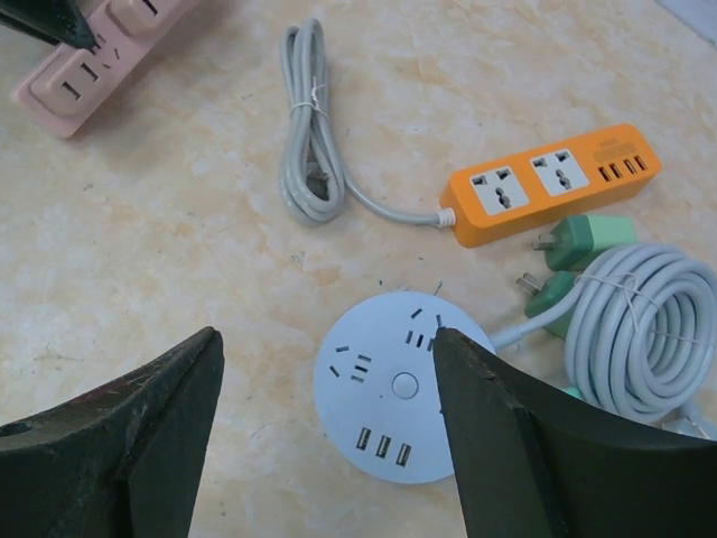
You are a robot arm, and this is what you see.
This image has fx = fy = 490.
What's the depth to the surface at (x=310, y=387)?
A) 0.22 metres
B) 0.44 metres
C) 0.63 metres
D) 0.31 metres
D
What's the range from the camera to the surface at (x=19, y=346)?
A) 0.57 metres
B) 0.31 metres
B
Which of these is closer to the viewer: the surface at (x=176, y=149) or the surface at (x=91, y=302)?
A) the surface at (x=91, y=302)
B) the surface at (x=176, y=149)
A
The surface at (x=597, y=112) is how far from the camera?
A) 0.73 metres
B) 0.42 metres
B
What depth does the camera see the surface at (x=375, y=511) at?
A) 0.29 metres
B) 0.59 metres
A
